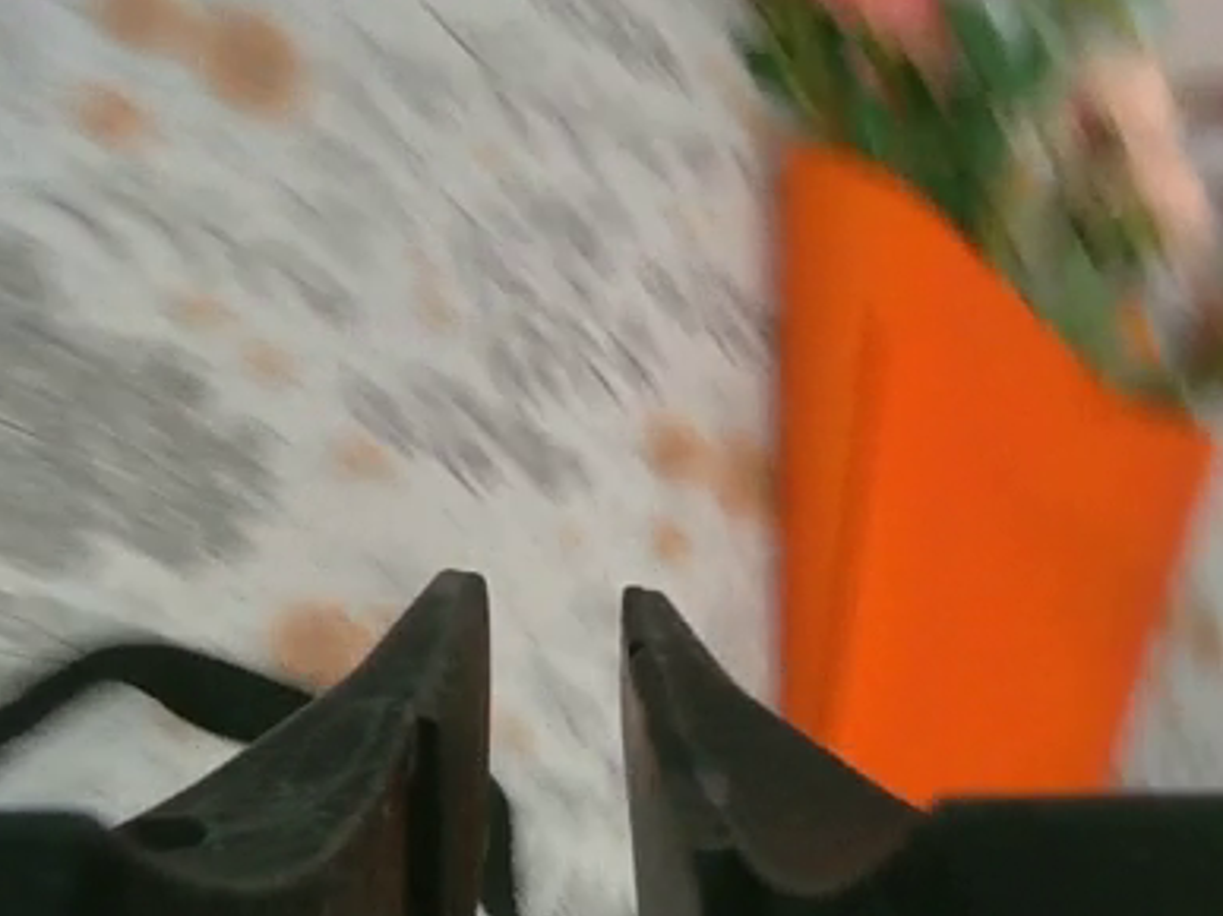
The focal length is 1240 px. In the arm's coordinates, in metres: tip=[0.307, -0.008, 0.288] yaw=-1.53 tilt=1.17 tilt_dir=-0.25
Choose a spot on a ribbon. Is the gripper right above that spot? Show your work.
Ribbon: at (143, 674)
Spot straight below the gripper: (61, 663)
Error right in the image ≈ 0.025 m
Error up in the image ≈ -0.003 m
Image right, in the arm's axes = (cos(yaw), sin(yaw)) = (cos(-1.53), sin(-1.53)) = (0.041, -0.999)
Image up, in the arm's axes = (-sin(yaw), cos(yaw)) = (0.999, 0.041)
Move = error right × image right + error up × image up = 0.025 × (0.041, -0.999) + (-0.003) × (0.999, 0.041) = (-0.002, -0.025) m
New position = tip + move = (0.307, -0.008) + (-0.002, -0.025) = (0.305, -0.033) m
Distance to move = √((-0.002)² + (-0.025)²) = 0.025 m
Lined up (within 0.02 m)? 0.025 ≥ 0.02, so no
